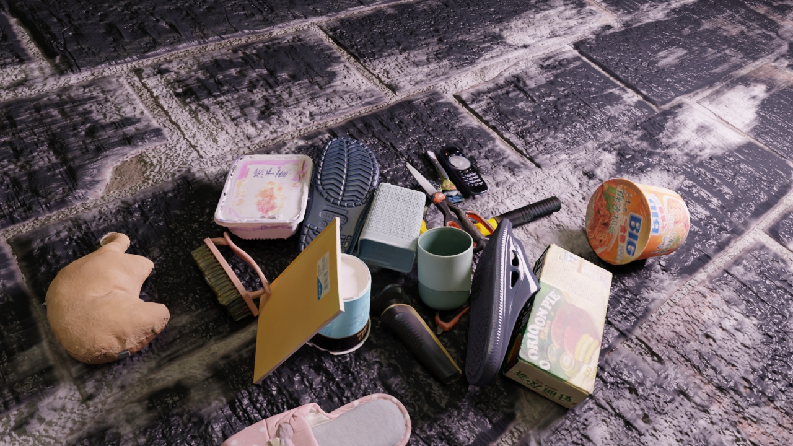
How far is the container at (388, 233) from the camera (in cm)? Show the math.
Opposite edges: (402, 187), (382, 267)
Actual size ≈ 13.2 cm
Apparent size = √((402 − 382)² + (267 − 187)²) = 82 px
Focal length ≈ 570 px
Depth = focal length × actual size / apparent size = 570 × 13.2 / 82 = 91.8 cm
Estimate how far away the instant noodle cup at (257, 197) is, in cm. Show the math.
Opposite edges: (219, 198), (308, 198)
Actual size ≈ 14.4 cm
Apparent size = 308 − 219 = 89 px
Depth = focal length × actual size / apparent size = 570 × 14.4 / 89 = 92.2 cm
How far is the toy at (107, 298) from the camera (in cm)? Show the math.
Opposite edges: (56, 338), (153, 263)
Actual size ≈ 16.8 cm
Apparent size = √((153 − 56)² + (338 − 263)²) = 123 px
Depth = focal length × actual size / apparent size = 570 × 16.8 / 123 = 77.9 cm
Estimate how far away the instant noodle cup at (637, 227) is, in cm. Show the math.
Opposite edges: (585, 221), (690, 221)
Actual size ≈ 18.4 cm
Apparent size = 690 − 585 = 105 px
Depth = focal length × actual size / apparent size = 570 × 18.4 / 105 = 99.9 cm
